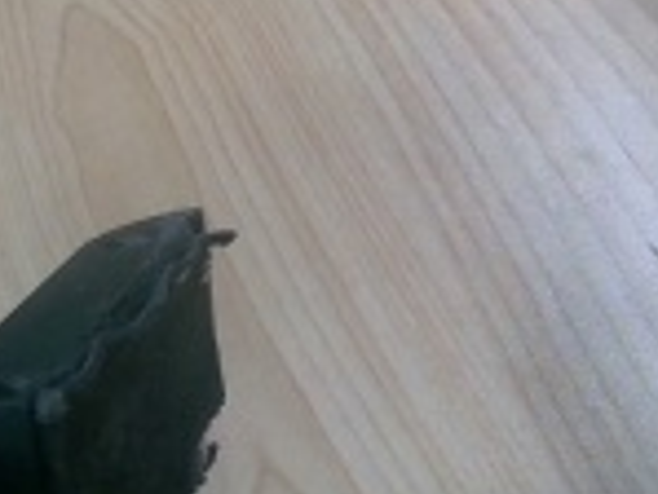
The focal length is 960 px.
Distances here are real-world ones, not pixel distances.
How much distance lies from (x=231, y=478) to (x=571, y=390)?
0.200ft

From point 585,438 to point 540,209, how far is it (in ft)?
0.15

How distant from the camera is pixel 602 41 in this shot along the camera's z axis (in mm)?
192

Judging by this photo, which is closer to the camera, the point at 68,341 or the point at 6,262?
the point at 68,341

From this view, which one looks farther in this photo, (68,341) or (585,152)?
(585,152)

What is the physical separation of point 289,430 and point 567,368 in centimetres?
5.0

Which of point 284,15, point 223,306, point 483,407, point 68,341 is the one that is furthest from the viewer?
point 284,15

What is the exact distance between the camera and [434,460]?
6.43 inches

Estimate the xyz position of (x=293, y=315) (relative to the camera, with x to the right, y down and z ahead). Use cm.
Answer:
(-0.6, 1.3, 18.4)

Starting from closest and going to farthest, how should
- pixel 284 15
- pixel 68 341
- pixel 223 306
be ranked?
pixel 68 341 < pixel 223 306 < pixel 284 15

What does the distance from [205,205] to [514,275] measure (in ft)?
0.22

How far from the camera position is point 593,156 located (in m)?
0.18

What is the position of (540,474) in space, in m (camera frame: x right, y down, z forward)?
(0.036, 0.038, 0.157)

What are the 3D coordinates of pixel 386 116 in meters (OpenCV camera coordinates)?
(0.012, -0.027, 0.199)

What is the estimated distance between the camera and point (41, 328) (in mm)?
78

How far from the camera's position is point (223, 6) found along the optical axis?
0.23 metres

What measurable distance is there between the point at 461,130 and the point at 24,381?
0.14m

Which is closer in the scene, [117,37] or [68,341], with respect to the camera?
[68,341]

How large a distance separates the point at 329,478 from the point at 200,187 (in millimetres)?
68

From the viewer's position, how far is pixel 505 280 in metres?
0.17

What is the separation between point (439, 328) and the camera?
174mm

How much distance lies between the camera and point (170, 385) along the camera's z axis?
0.09m

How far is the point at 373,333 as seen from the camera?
6.99 inches
